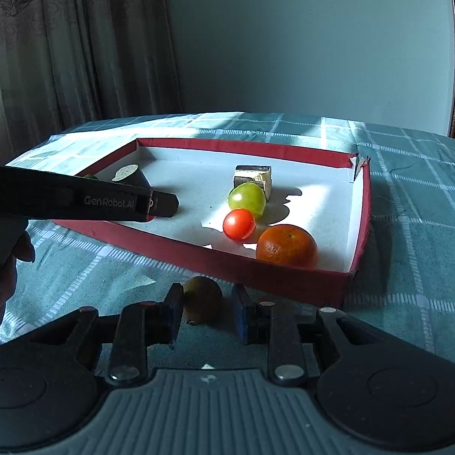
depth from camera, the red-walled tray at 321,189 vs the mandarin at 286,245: farther
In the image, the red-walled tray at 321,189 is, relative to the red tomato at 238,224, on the right.
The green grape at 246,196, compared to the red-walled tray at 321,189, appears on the left side in the image.
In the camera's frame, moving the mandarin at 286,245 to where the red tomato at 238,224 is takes 1.1 inches left, 0.5 inches up and 1.8 inches forward.
